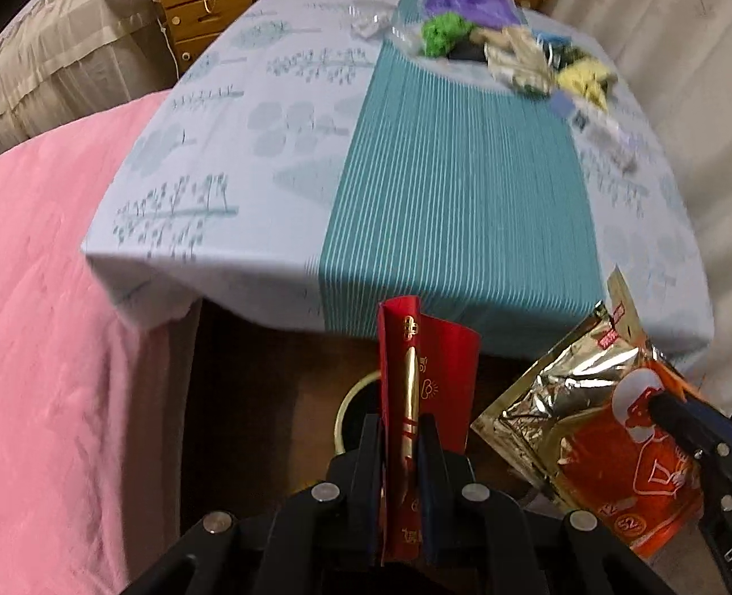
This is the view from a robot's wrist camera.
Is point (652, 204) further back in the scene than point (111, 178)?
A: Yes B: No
B
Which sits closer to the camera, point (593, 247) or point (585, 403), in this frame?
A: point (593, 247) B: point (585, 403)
B
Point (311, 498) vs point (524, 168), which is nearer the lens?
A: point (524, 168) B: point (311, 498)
B
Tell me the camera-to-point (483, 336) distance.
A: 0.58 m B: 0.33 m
B
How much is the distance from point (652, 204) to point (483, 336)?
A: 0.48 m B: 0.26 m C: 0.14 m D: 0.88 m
B
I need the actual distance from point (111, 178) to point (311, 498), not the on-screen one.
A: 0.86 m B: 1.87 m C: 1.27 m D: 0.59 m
D
